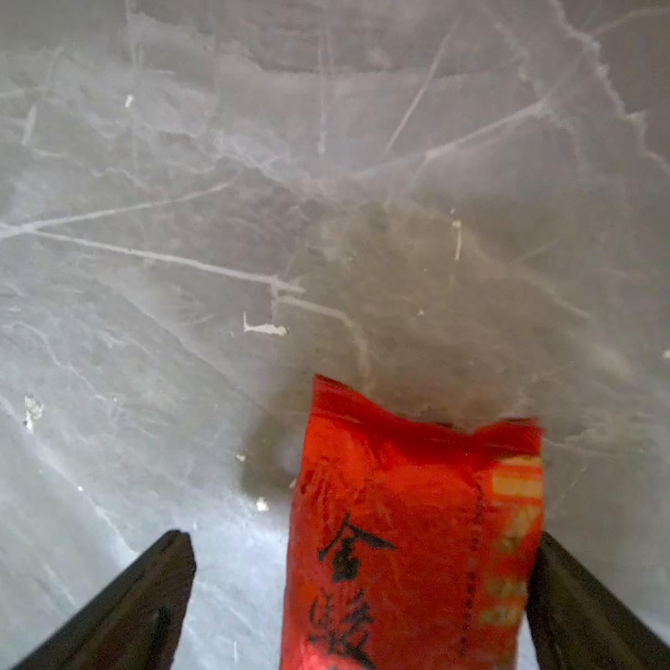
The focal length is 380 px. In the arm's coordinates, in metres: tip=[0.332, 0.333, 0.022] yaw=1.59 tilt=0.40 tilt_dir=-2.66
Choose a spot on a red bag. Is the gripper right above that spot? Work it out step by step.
Red bag: at (417, 501)
Spot straight below the gripper: (351, 551)
Offset right in the image ~ 0.016 m
Offset up in the image ~ 0.019 m
Image right, in the arm's axes = (cos(yaw), sin(yaw)) = (cos(1.59), sin(1.59)) = (-0.019, 1.000)
Image up, in the arm's axes = (-sin(yaw), cos(yaw)) = (-1.000, -0.019)
Move = offset right * image right + offset up * image up = 0.016 * (-0.019, 1.000) + 0.019 * (-1.000, -0.019) = (-0.019, 0.016) m
Goal = tip + move = (0.332, 0.333) + (-0.019, 0.016) = (0.313, 0.349) m
Length of the move = sqrt((-0.019)**2 + 0.016**2) = 0.025 m
Lined up (within 0.02 m)? 0.025 >= 0.02, so no
